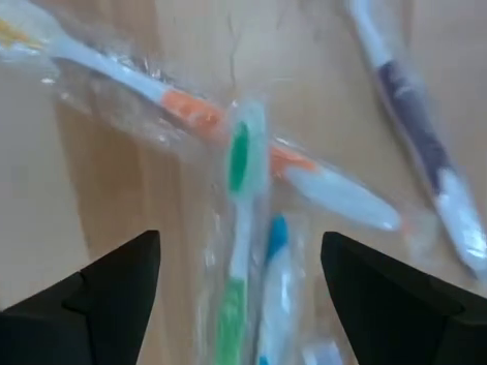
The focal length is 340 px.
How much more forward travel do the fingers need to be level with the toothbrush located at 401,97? It's 39 millimeters.
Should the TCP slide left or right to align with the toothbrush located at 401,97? The toothbrush located at 401,97? right.
